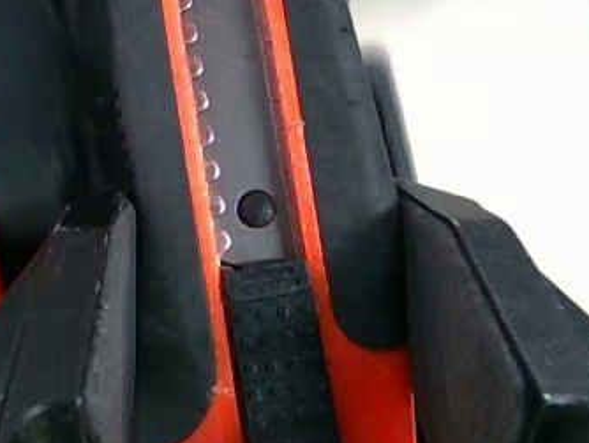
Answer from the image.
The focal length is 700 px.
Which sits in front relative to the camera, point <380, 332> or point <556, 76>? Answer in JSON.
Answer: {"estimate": "point <380, 332>"}
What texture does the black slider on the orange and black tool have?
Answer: Small raised bumps
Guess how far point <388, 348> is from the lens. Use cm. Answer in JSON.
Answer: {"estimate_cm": 9.4}
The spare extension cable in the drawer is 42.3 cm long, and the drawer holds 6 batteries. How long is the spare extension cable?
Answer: The spare extension cable is 42.3 cm long.
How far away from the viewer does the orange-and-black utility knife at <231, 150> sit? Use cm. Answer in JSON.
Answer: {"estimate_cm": 9.7}
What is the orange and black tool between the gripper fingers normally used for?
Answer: It is normally used for cutting things such as cardboard, paper or tape.
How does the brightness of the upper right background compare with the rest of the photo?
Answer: The upper right background is very bright and nearly white, while much of the rest is dark.
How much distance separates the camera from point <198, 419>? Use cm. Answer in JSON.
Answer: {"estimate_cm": 9.1}
